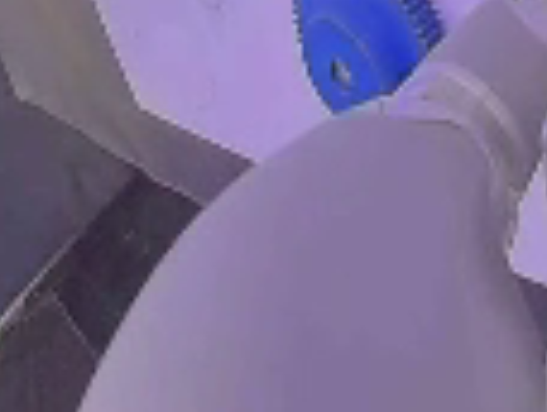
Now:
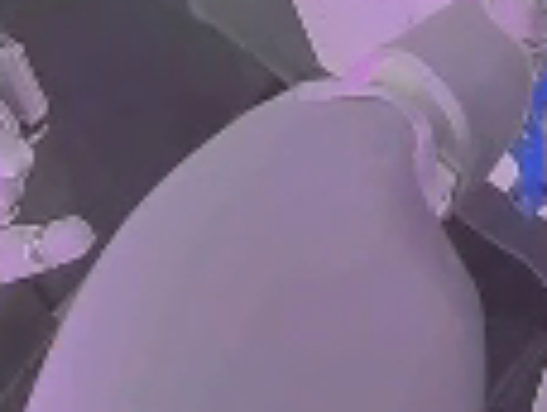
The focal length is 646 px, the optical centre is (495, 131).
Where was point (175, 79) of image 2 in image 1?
[9, 190]
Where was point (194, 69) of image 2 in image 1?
[29, 180]
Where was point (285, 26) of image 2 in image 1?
[100, 69]
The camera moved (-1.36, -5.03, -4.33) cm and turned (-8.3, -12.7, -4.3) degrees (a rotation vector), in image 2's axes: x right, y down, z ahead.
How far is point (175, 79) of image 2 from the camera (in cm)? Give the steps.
Same point in image 1: (9, 190)
Lens distortion: too large to triangulate
Estimated depth ~ 136.8 cm
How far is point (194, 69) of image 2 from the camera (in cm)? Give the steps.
Same point in image 1: (29, 180)
Lens distortion: too large to triangulate
Estimated depth ~ 140.4 cm
